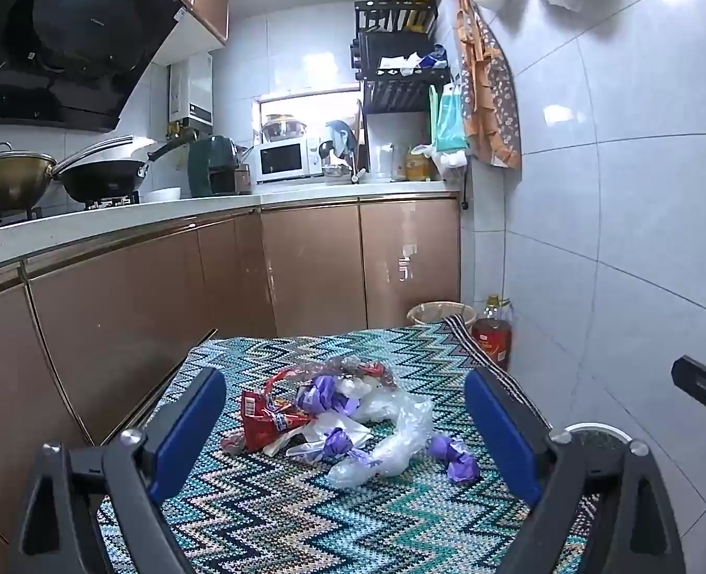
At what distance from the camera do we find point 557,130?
2.332ft

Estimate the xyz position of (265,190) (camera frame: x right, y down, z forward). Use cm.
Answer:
(-54.4, -60.2, 187.6)

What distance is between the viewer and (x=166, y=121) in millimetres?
1377

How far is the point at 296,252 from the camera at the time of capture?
4.721 ft

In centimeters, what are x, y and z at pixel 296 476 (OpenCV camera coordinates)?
(-6.5, 22.3, 32.4)

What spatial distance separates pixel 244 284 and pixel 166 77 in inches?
52.04

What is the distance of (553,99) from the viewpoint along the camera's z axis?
680 mm

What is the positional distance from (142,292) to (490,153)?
1.201 meters

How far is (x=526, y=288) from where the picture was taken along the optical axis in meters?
1.067

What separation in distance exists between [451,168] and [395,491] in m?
1.196

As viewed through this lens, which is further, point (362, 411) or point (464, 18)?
point (464, 18)

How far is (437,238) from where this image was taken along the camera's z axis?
55.40 inches

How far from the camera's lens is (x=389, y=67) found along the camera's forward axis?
1166 mm

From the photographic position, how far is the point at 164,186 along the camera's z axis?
1427 millimetres

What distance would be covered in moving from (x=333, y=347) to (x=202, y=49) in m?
1.630

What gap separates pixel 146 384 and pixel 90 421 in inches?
7.10

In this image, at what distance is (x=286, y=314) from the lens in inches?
60.09

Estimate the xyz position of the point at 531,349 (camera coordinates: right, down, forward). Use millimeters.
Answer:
(662, 235, 1033)

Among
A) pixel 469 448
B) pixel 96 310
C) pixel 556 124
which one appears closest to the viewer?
pixel 469 448

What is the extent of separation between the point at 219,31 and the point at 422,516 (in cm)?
183.4

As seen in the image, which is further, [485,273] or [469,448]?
[485,273]

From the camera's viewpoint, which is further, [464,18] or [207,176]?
[207,176]

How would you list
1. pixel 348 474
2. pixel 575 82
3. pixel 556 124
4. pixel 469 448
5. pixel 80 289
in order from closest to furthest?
pixel 348 474 → pixel 469 448 → pixel 80 289 → pixel 575 82 → pixel 556 124
